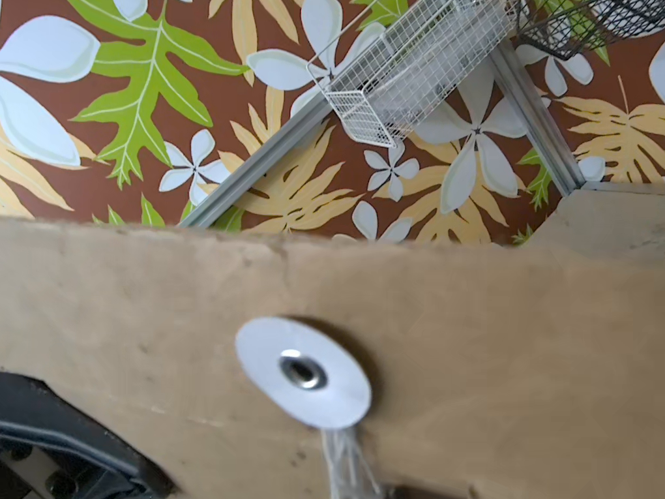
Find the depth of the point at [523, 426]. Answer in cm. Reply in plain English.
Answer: Looking through the camera, the point at [523, 426] is about 6.1 centimetres away.
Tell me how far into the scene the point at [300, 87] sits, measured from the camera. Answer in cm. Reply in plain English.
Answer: The point at [300, 87] appears at a camera distance of 69.1 centimetres.
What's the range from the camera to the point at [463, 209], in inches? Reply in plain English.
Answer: The camera is separated from the point at [463, 209] by 31.2 inches.
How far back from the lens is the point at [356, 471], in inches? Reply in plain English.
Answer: The range from the camera to the point at [356, 471] is 3.4 inches.
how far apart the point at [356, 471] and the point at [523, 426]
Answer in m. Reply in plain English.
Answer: The 3D distance between the point at [356, 471] and the point at [523, 426] comes to 0.037 metres.
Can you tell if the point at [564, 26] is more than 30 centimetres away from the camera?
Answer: yes
